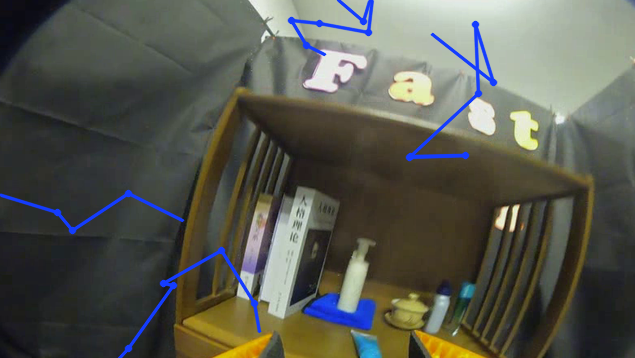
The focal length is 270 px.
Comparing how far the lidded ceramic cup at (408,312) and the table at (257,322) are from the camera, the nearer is the table.
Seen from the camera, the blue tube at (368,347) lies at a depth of 12 inches.
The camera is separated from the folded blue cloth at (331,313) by 18 inches.
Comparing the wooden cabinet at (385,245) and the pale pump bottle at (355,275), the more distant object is the wooden cabinet.
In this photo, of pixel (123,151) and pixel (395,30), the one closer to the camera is pixel (123,151).
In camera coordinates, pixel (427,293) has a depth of 22 inches.
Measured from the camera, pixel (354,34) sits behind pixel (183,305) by 70 inches.
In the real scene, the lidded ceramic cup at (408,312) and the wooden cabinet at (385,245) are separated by 8 inches, point to point.
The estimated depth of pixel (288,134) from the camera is 19 inches.
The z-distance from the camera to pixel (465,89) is 48 inches.
